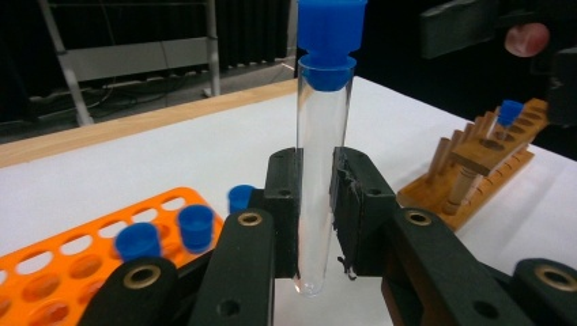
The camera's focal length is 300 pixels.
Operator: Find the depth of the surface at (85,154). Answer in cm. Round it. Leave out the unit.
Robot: 36
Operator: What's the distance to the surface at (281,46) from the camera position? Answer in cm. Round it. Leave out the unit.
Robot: 266
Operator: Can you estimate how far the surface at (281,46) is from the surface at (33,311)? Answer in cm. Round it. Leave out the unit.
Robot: 275
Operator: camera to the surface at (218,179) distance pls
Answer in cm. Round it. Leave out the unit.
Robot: 34
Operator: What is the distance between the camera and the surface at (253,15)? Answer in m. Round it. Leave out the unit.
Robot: 2.34
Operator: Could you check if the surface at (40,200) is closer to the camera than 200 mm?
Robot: Nope.
